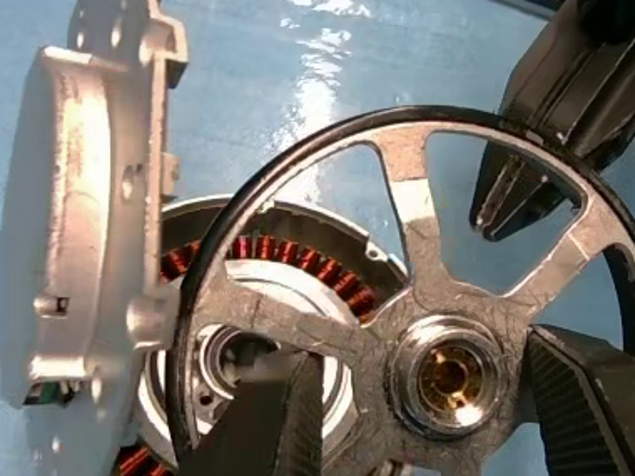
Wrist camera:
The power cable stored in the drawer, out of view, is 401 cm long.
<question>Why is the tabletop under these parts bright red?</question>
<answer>It's actually light blue.</answer>
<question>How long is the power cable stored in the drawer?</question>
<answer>The power cable in the drawer is 401 cm long.</answer>
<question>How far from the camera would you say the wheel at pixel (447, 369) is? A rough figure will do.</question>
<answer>The camera is 10 cm from the wheel at pixel (447, 369).</answer>
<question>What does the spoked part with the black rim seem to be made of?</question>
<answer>Metal, with a dark outer rim.</answer>
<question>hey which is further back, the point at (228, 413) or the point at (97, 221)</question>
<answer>It's the point at (97, 221).</answer>
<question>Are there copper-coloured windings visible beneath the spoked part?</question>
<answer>Yes, a ring of copper-coloured windings shows beneath it.</answer>
